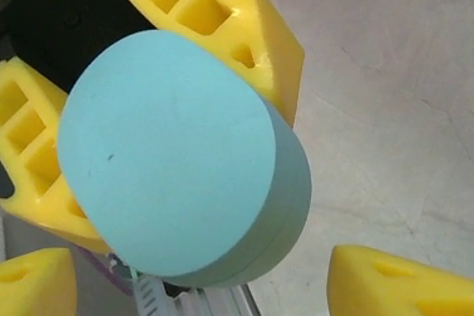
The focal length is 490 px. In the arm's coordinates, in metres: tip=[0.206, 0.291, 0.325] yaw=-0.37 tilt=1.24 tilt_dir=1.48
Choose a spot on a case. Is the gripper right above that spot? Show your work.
Case: at (173, 154)
Where the gripper would land: (200, 272)
Error right in the image ≈ 0.007 m (measured in the arm's xy plane; from this camera angle, the point appears left of the landing spot)
Error up in the image ≈ 0.015 m
Image right, in the arm's axes = (cos(yaw), sin(yaw)) = (cos(-0.37), sin(-0.37)) = (0.932, -0.362)
Image up, in the arm's axes = (-sin(yaw), cos(yaw)) = (0.362, 0.932)
Move = error right × image right + error up × image up = 0.007 × (0.932, -0.362) + 0.015 × (0.362, 0.932) = (0.012, 0.011) m
Target = tip + move = (0.206, 0.291) + (0.012, 0.011) = (0.218, 0.302) m
Length of the move = √(0.012² + 0.011²) = 0.016 m
Lined up (within 0.02 m)? 0.016 < 0.02, so yes
